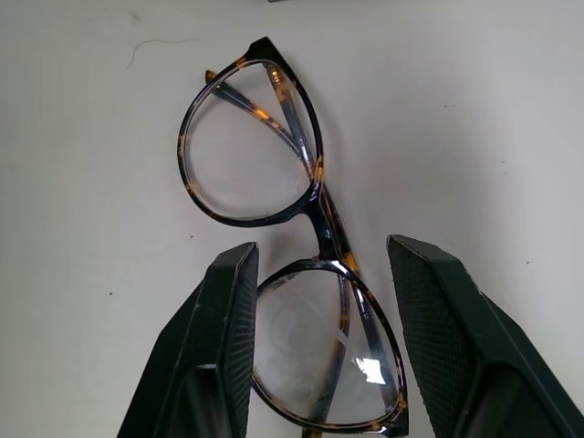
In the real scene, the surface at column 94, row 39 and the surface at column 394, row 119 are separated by 4.4 inches, point to point.
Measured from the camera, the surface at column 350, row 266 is 4.8 inches away.
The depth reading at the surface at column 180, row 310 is 2.8 inches.
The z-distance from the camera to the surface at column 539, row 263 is 5.3 inches.
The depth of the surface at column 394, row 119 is 5.4 inches.
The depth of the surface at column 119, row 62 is 4.9 inches.
